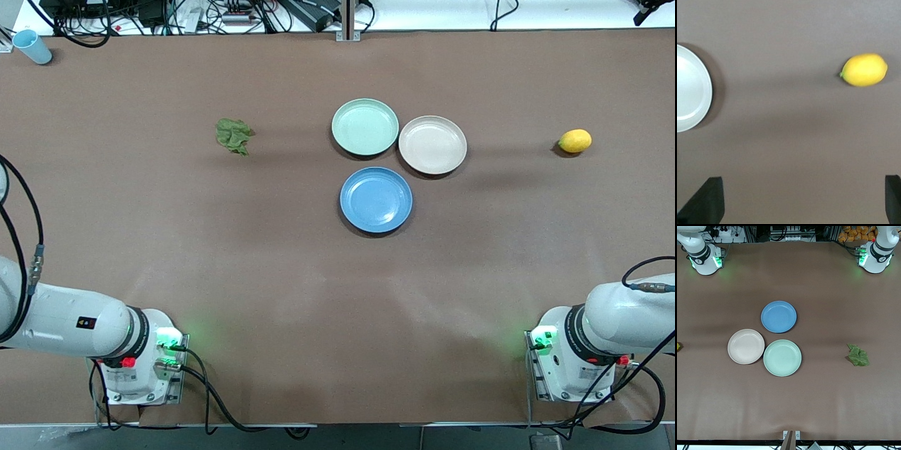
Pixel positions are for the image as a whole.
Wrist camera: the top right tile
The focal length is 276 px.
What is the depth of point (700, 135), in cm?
62.7
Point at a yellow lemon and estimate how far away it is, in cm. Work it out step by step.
Position in the image: (863, 69)
Opposite edges: (839, 74), (887, 66)
Size in pixels = sqrt((887 - 839)^2 + (74 - 66)^2) = 49 px
Actual size: about 9.5 cm
Distance from the camera = focal length * actual size / size in pixels = 276 * 9.5 / 49 = 53.5 cm
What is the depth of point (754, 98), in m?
0.602
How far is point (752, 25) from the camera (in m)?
0.577
